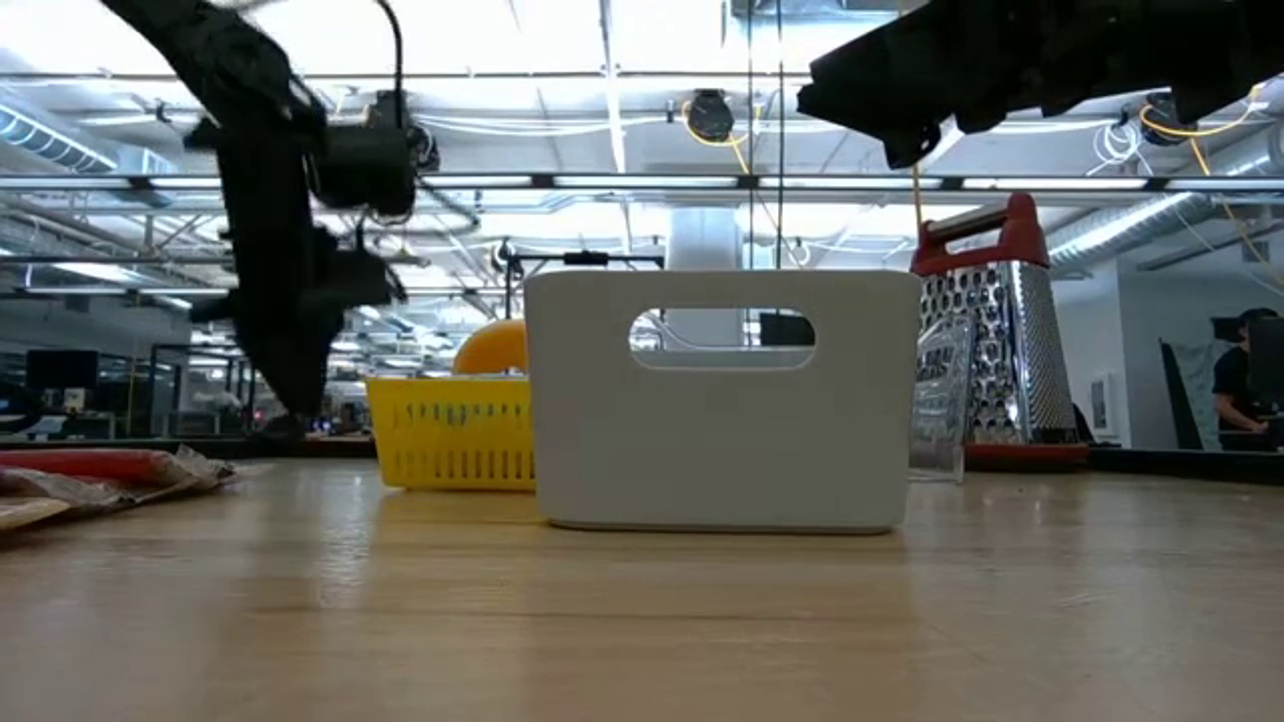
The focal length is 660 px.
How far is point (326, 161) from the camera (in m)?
0.493
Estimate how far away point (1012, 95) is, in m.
0.318
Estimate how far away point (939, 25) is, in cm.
30.4
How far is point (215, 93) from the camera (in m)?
0.459
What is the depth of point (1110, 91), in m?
0.334
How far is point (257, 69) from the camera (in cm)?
45.7
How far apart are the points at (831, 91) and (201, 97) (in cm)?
45.2
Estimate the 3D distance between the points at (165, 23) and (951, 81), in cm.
49.9
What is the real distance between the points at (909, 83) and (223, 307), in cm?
53.4
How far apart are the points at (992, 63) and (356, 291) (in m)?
0.393
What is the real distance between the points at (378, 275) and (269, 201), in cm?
9.9
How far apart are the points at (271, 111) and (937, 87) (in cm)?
44.9
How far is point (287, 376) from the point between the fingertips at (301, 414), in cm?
4.3
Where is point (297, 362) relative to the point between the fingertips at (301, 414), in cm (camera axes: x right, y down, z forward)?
0.9, -4.1, -2.4
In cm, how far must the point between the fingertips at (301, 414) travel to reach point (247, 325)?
7.7
